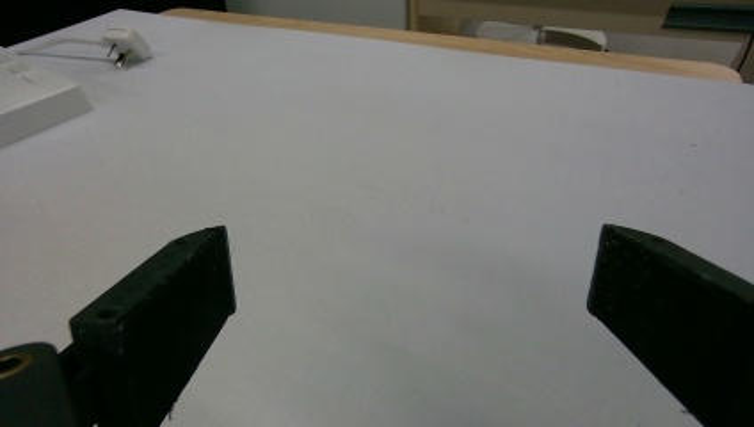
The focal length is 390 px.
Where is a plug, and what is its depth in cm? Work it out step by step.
Location: (132, 48)
Endpoints: (110, 49), (140, 39)
Size in the image = sqrt((140 - 110)**2 + (49 - 39)**2) = 32 px
Real size ~ 3.5 cm
Depth = focal length * real size / size in the image = 390 * 3.5 / 32 = 42.7 cm
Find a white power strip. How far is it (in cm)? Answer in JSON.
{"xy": [43, 100], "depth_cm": 31.9}
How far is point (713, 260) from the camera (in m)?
0.18
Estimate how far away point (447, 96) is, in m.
0.32
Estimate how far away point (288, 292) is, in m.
0.18
